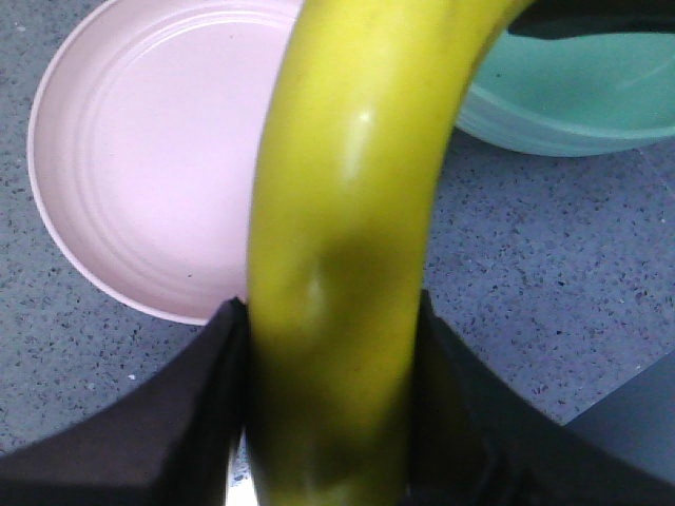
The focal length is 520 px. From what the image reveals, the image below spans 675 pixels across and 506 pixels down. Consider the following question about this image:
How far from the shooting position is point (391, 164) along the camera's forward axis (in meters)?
0.10

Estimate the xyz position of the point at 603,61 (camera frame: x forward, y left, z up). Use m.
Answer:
(0.288, -0.146, 0.093)

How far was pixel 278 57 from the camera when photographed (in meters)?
0.30

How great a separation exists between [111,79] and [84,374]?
158 millimetres

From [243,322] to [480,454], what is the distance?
5.7 centimetres

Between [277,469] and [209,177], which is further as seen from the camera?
[209,177]

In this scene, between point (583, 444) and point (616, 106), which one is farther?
point (616, 106)

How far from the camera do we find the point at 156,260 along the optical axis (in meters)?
0.27

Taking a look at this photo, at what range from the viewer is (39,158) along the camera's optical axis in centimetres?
26.0

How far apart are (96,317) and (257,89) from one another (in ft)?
0.49

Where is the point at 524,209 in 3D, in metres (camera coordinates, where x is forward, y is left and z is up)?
(0.290, -0.104, 0.011)

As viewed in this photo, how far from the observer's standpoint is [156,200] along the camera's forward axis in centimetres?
27.7

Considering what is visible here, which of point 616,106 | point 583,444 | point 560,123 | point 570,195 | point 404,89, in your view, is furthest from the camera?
point 570,195

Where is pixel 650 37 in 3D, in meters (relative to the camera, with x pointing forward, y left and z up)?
(0.268, -0.160, 0.099)

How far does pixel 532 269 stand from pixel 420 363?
0.19m

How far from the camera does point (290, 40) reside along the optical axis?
107 millimetres

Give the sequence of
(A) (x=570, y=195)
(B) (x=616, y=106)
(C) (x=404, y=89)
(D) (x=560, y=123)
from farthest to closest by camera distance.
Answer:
(A) (x=570, y=195), (B) (x=616, y=106), (D) (x=560, y=123), (C) (x=404, y=89)

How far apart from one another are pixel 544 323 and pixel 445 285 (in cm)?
5.5

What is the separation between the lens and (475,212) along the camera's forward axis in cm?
28.9

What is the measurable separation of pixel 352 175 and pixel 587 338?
9.06 inches

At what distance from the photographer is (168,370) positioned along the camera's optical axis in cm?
8.7

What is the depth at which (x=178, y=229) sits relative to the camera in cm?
27.5

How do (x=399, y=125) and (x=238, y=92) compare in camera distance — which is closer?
(x=399, y=125)
